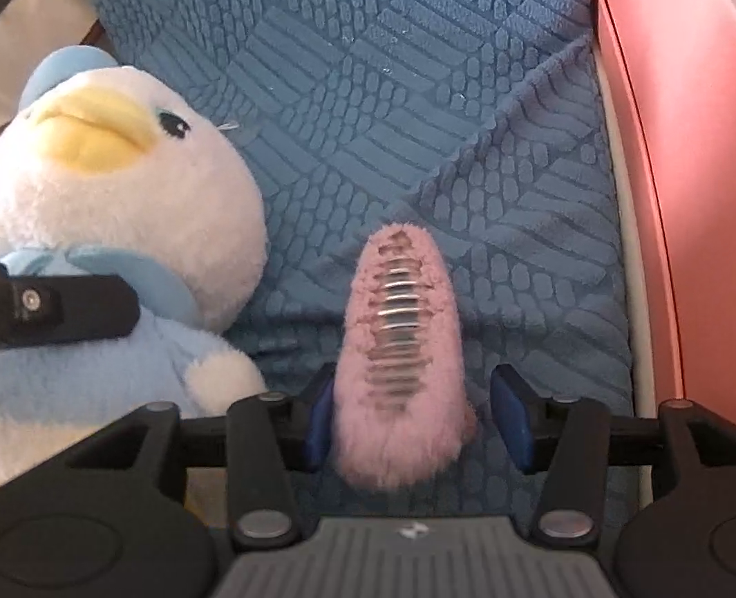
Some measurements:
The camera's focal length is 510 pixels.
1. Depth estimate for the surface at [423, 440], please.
0.115 m
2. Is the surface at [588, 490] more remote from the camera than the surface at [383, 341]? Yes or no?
no
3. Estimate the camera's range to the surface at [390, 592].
0.049 m
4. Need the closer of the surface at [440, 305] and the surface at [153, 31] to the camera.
the surface at [440, 305]
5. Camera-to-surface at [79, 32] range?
0.302 m
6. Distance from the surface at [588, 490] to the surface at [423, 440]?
0.054 m
